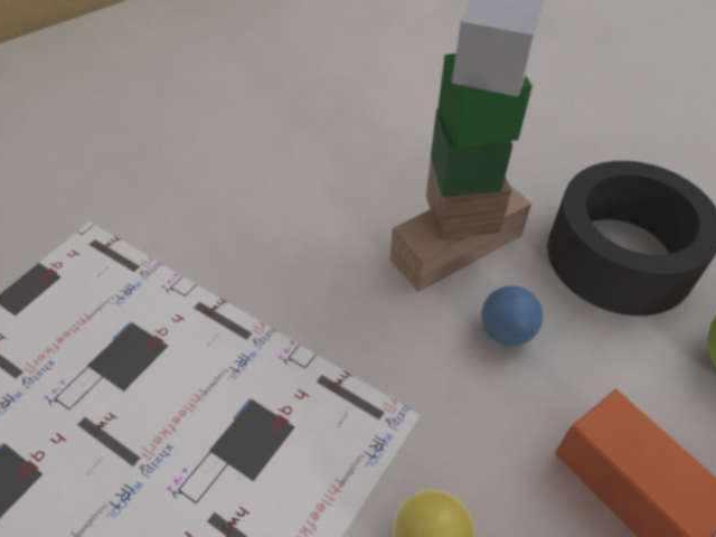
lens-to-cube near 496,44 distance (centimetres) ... 33.8
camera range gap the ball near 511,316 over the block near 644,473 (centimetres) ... 6.8
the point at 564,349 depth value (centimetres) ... 44.0
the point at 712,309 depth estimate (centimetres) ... 46.1
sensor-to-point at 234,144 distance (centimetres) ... 56.6
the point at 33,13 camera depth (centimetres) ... 66.1
